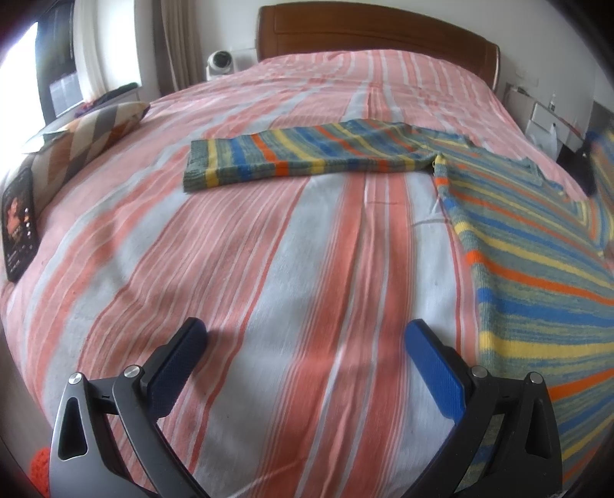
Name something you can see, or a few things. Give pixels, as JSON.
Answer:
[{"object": "wooden headboard", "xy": [376, 34]}, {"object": "phone", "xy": [17, 226]}, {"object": "patterned cushion", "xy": [88, 138]}, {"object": "striped knit sweater", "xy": [537, 245]}]

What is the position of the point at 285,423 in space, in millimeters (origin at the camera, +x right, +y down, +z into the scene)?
(-7, 63, 71)

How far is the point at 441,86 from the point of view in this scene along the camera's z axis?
866mm

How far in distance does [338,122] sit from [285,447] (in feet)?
1.009

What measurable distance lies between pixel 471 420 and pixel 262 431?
7.0 centimetres

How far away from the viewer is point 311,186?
0.538 ft

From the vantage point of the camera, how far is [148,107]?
0.343 metres

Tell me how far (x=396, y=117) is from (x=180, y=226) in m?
0.355

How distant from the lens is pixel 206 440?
63 mm

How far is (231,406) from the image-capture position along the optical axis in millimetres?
74

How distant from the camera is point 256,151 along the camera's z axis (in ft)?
0.638

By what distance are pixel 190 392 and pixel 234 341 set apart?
0.098ft

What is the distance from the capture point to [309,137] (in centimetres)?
22.3

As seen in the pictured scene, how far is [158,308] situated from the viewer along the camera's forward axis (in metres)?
0.099

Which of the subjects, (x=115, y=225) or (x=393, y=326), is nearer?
(x=393, y=326)

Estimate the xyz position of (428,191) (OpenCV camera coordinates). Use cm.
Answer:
(10.0, -5.0, 16.7)

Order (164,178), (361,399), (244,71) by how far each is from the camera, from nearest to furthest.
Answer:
(361,399), (164,178), (244,71)

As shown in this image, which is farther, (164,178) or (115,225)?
(164,178)
